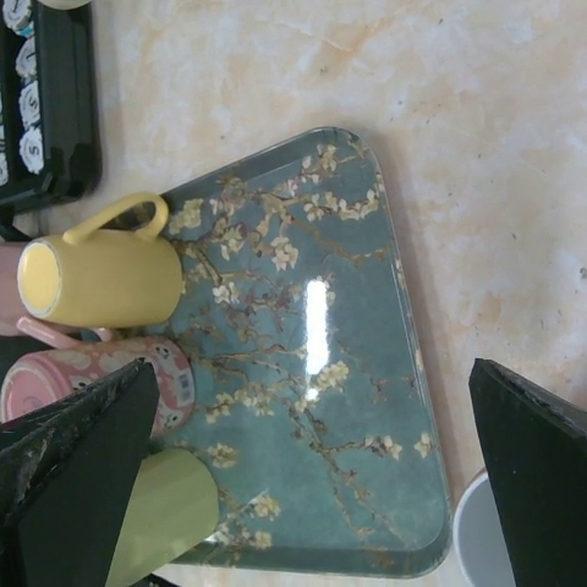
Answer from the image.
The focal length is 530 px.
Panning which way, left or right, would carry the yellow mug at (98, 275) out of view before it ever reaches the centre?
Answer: Right.
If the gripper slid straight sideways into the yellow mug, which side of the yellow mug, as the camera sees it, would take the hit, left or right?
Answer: Right.
